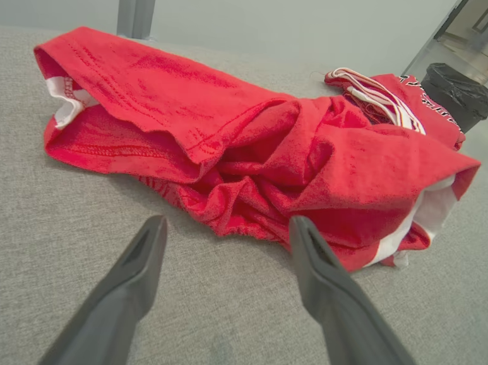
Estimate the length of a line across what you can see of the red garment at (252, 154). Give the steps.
Physical size ≈ 25.9 cm
Edge pixels: (50, 122), (467, 188)
Size in the image = √((467 − 50)² + (188 − 122)²) = 422 px
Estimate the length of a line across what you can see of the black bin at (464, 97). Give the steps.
Physical size ≈ 25.9 cm
Edge pixels: (432, 64), (484, 118)
Size in the image = √((484 − 432)² + (118 − 64)²) = 75 px
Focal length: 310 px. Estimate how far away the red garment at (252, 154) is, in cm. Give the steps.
Depth = focal length × physical size ÷ size in the image = 310 × 25.9 ÷ 422 = 19.0 cm
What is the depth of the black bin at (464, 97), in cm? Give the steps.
Depth = focal length × physical size ÷ size in the image = 310 × 25.9 ÷ 75 = 107.1 cm
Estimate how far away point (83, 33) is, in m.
0.18
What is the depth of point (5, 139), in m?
0.19
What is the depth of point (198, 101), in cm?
19.0
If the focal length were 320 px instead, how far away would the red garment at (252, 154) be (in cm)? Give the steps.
Depth = focal length × physical size ÷ size in the image = 320 × 25.9 ÷ 422 = 19.6 cm
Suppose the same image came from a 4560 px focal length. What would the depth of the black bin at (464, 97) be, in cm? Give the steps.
Depth = focal length × physical size ÷ size in the image = 4560 × 25.9 ÷ 75 = 1574.7 cm
